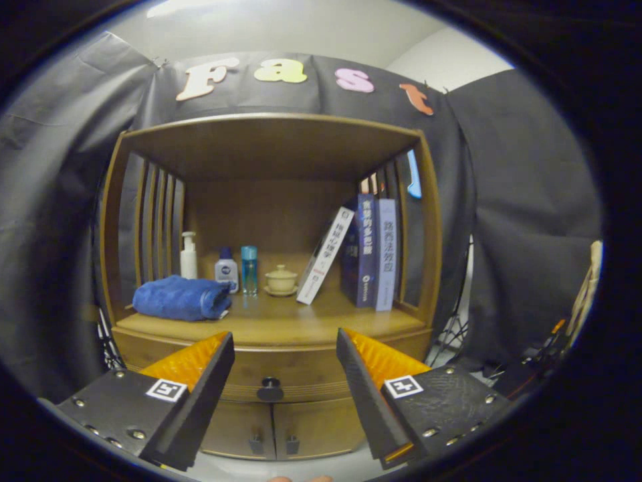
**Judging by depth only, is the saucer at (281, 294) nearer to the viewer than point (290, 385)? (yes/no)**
No

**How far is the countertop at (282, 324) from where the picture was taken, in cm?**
34.9 cm, roughly.

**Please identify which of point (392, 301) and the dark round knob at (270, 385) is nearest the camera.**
The dark round knob at (270, 385) is closer.

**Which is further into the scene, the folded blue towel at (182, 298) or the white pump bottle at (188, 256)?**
The white pump bottle.

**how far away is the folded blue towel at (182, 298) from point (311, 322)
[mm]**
My estimate is 231 mm.

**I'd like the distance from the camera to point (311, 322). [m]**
About 0.364 m from the camera.

